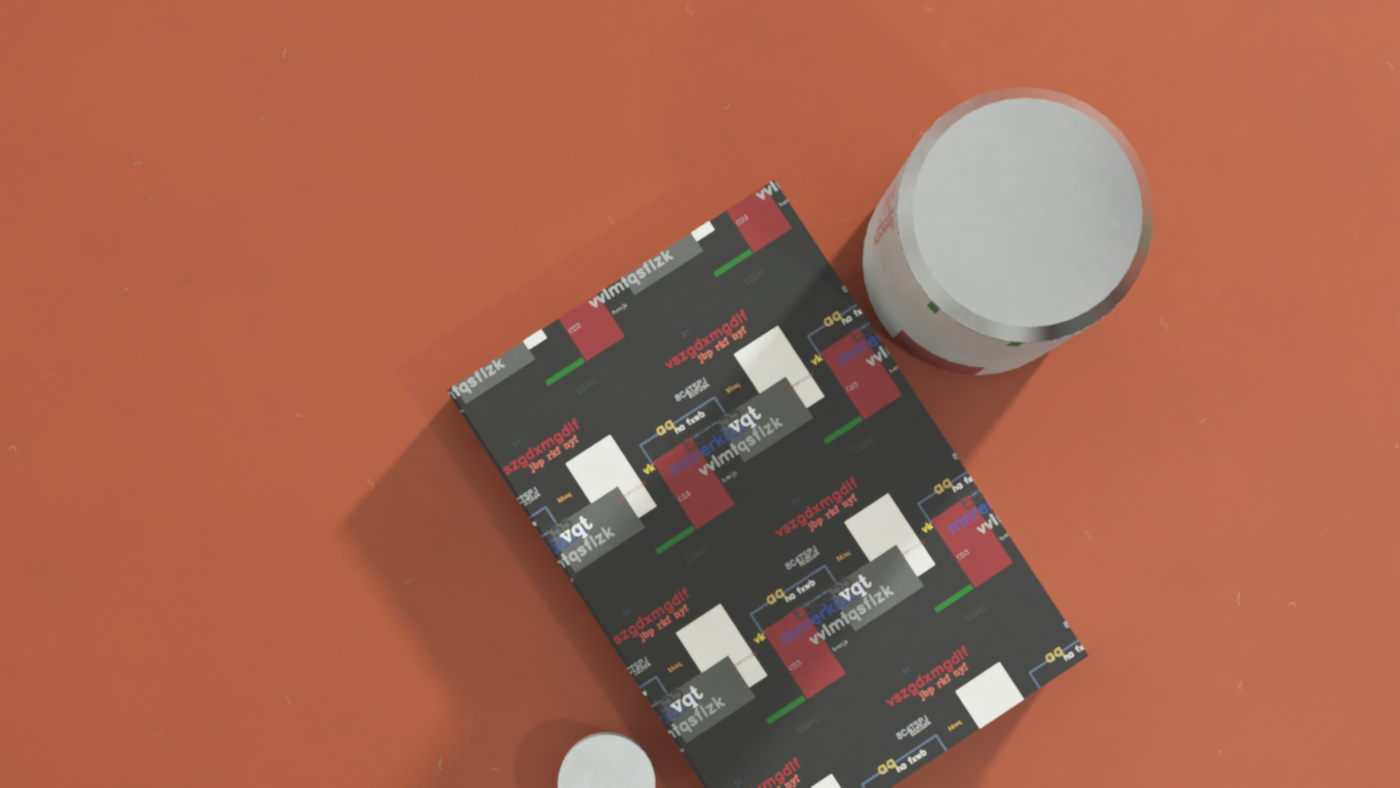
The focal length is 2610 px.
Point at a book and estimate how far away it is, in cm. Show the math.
Location: (766, 514)
Endpoints: (612, 284), (924, 764)
Size in the image = √((924 - 612)² + (764 - 284)²) = 572 px
Real size ≈ 18.0 cm
Depth = focal length · real size / size in the image = 2610 · 18.0 / 572 = 82.1 cm
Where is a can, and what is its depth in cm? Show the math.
Location: (1007, 231)
Endpoints: (904, 165), (1115, 306)
Size in the image = √((1115 - 904)² + (306 - 165)²) = 254 px
Real size ≈ 7.3 cm
Depth = focal length · real size / size in the image = 2610 · 7.3 / 254 = 75.0 cm
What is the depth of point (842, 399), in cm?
82.5
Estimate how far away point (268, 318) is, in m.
0.85
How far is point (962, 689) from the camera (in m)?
0.82
